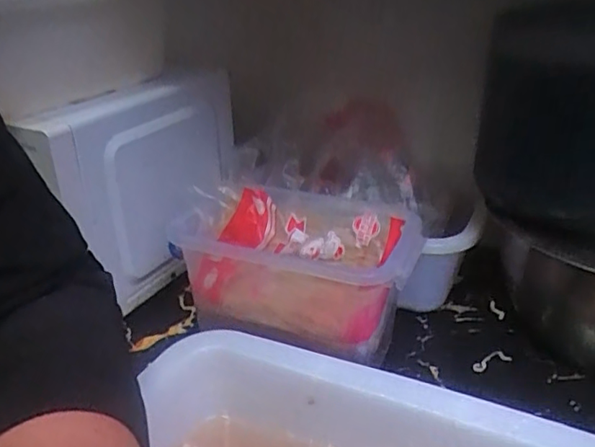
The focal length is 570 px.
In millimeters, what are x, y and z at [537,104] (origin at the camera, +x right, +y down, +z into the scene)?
(185, -92, 444)

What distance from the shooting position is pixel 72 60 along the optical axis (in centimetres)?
51.9

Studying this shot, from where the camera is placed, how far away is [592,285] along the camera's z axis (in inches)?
17.93

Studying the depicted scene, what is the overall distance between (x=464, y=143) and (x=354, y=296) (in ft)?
0.666

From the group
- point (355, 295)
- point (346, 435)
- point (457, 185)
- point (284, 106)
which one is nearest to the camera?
point (346, 435)

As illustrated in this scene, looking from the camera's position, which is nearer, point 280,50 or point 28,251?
point 28,251

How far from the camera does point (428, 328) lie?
627 mm

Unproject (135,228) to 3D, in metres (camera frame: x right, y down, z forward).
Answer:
(-0.169, 0.005, 0.601)

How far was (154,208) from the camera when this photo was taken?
58.0 centimetres

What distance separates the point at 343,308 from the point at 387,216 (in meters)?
0.098

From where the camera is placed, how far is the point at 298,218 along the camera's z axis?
1.896 feet

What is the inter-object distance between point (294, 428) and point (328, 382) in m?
0.049

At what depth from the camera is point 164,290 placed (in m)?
0.703

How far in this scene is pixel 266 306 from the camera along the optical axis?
54.6 cm

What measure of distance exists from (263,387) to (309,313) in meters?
0.155

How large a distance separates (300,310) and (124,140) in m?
0.234

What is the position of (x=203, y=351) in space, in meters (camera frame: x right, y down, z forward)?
(-0.064, 0.088, 0.394)

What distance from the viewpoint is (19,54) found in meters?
0.514

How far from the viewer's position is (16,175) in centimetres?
31.0

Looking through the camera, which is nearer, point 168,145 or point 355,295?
point 355,295

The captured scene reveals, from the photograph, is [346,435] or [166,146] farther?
[166,146]

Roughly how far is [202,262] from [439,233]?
230mm

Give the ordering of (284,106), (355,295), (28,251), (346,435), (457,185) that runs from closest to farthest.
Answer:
(28,251) < (346,435) < (355,295) < (284,106) < (457,185)
